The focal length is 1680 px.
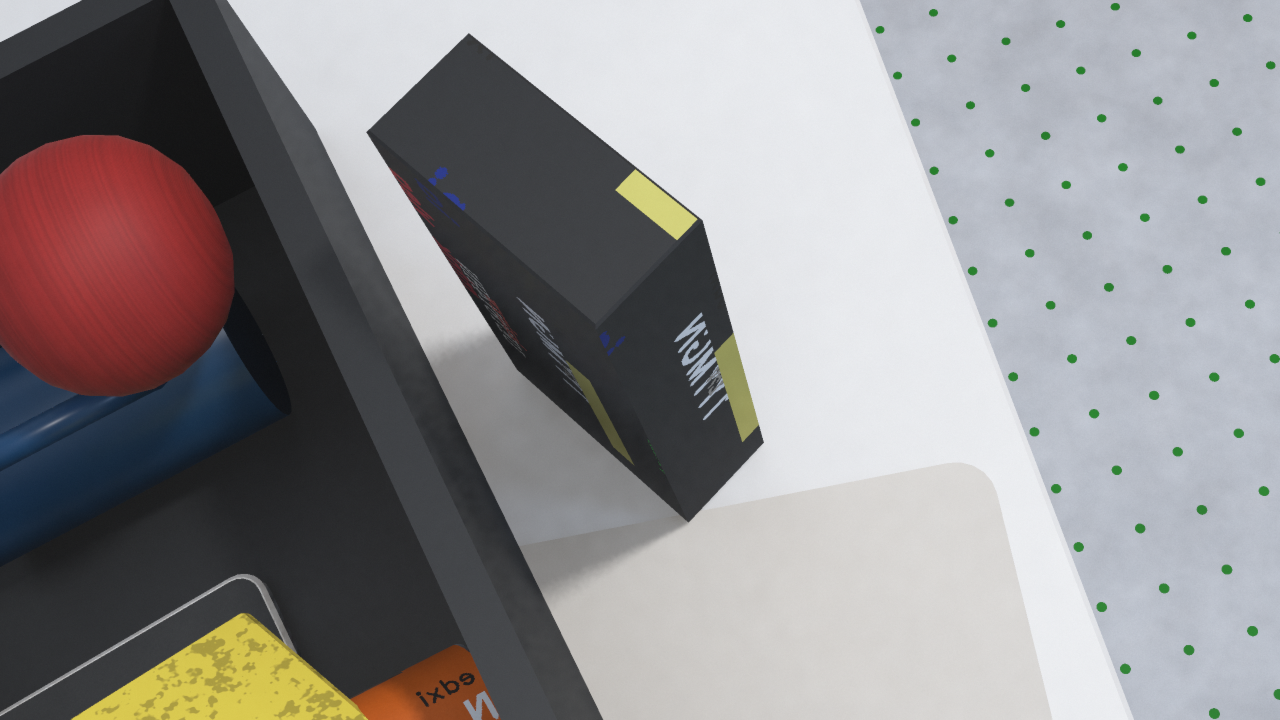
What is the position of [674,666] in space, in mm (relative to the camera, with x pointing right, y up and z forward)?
(11, -100, 546)

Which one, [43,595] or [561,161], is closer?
[561,161]

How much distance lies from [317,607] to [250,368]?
8.5cm

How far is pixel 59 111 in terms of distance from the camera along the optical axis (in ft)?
1.797

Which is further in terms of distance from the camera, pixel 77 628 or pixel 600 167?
pixel 77 628

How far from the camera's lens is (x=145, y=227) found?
1.524ft

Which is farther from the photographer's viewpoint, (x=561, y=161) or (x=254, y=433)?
(x=254, y=433)

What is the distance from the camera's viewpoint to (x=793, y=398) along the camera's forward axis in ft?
1.883

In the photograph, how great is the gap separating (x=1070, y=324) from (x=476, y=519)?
0.901 m

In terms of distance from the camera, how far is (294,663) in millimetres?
488

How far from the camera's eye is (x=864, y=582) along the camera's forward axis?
54.7 cm

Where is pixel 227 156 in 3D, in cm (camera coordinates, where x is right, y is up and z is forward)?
(-15.0, 7.4, 60.9)

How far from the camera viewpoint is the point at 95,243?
0.458 meters

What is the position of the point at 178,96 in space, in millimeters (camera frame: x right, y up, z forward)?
(-156, 89, 569)

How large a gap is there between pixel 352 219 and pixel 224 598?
0.138 metres

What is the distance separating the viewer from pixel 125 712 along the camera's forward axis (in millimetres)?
474

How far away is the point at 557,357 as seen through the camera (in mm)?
488

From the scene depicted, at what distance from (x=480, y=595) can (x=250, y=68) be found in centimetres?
18.8

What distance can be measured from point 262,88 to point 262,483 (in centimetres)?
14.5

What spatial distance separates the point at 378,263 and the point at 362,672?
5.75 inches

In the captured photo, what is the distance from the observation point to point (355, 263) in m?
0.524
